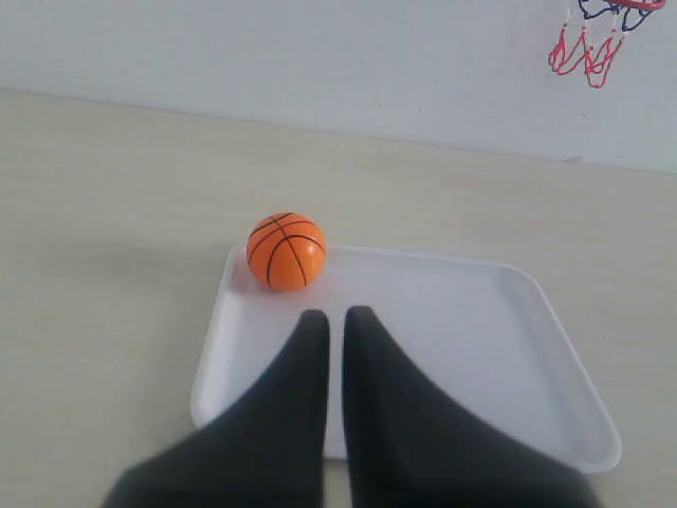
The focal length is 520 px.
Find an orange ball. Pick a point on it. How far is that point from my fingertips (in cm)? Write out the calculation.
Where the fingertips would meet: at (343, 369), depth ≈ 12.0 cm
Orange ball: at (287, 251), depth ≈ 36.9 cm
Ahead = object depth − fingertip depth = 36.9 − 12.0 = 24.9 cm
Right of the fingertips ≈ -3.7 cm
Down from the fingertips ≈ -1.7 cm
Distance = √(ahead² + right² + down²) = √(24.9² + (-3.7)² + (-1.7)²) = 25.2 cm
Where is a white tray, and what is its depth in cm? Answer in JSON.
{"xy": [455, 350], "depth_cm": 37.7}
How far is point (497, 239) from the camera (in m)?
0.512
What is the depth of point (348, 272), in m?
0.434
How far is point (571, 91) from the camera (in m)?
0.649
